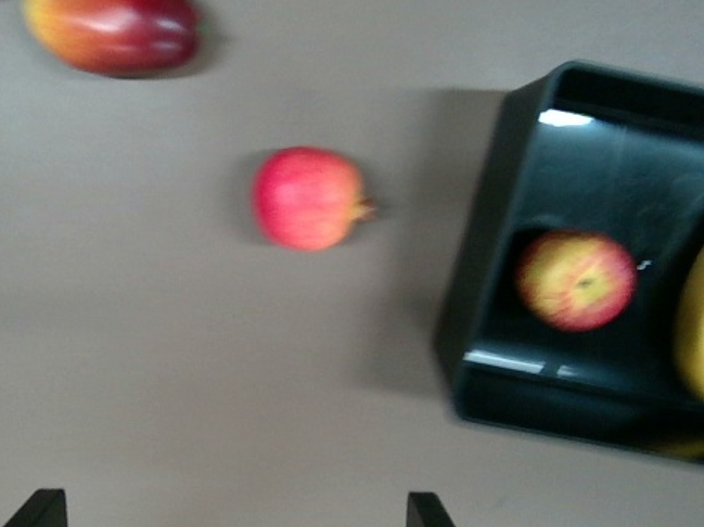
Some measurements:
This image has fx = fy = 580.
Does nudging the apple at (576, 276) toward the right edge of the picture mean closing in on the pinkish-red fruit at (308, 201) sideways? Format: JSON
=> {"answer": "no"}
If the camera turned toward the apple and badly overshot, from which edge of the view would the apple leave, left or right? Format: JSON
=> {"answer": "left"}
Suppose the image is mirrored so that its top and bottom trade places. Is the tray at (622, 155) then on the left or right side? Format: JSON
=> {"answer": "right"}
